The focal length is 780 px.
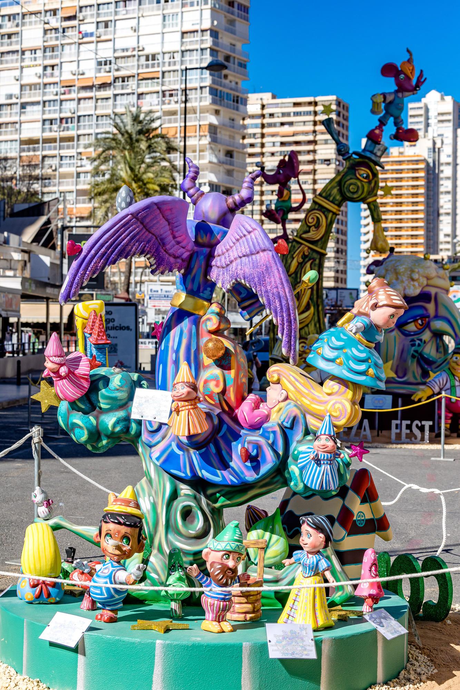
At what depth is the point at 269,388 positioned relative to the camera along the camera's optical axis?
524 centimetres

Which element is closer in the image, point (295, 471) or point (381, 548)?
point (295, 471)

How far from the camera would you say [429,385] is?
14570mm

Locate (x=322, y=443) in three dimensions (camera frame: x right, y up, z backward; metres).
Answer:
(0.54, -0.57, -4.52)

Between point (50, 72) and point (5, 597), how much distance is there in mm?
77700

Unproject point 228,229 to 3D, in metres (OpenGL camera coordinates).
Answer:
(-0.01, 0.78, -5.31)

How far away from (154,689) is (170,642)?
0.26m

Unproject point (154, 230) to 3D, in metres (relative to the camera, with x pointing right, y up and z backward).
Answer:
(-0.49, 0.75, -5.11)

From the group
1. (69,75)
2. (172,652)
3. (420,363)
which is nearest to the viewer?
(172,652)

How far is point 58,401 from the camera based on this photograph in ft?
16.8

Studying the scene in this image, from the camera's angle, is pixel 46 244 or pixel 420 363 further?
pixel 46 244

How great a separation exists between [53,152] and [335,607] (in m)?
75.2

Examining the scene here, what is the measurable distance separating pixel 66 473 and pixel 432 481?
517 cm

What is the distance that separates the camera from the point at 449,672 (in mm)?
4770

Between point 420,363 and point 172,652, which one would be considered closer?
point 172,652

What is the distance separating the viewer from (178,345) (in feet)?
16.9

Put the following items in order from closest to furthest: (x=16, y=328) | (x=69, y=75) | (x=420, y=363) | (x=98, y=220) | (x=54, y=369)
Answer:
(x=54, y=369) → (x=420, y=363) → (x=98, y=220) → (x=16, y=328) → (x=69, y=75)

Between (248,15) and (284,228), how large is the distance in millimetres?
60954

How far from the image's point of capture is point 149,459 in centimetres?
504

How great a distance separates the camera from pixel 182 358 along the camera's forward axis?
202 inches

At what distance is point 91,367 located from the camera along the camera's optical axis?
514cm

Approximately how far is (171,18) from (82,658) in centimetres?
7254

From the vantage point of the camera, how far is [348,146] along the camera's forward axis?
15828 mm
